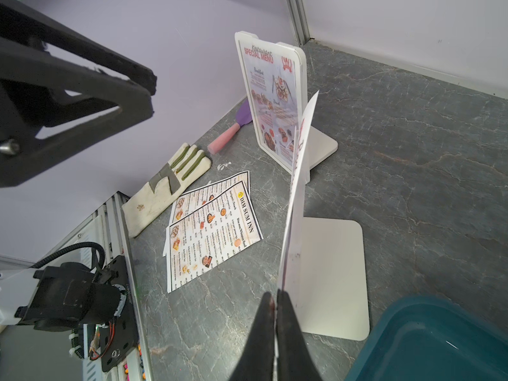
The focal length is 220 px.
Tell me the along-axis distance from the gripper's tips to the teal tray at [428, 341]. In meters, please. Around 0.084 meters to go.
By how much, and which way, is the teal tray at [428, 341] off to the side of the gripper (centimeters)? It's 17.7 centimeters right.
